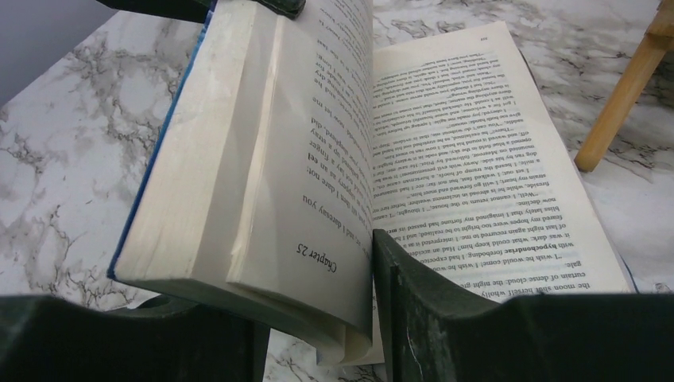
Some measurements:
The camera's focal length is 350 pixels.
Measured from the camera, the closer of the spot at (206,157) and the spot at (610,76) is the spot at (206,157).
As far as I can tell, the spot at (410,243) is 0.21m from the camera.
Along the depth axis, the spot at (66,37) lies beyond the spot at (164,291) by 0.41m.
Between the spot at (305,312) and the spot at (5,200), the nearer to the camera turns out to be the spot at (305,312).
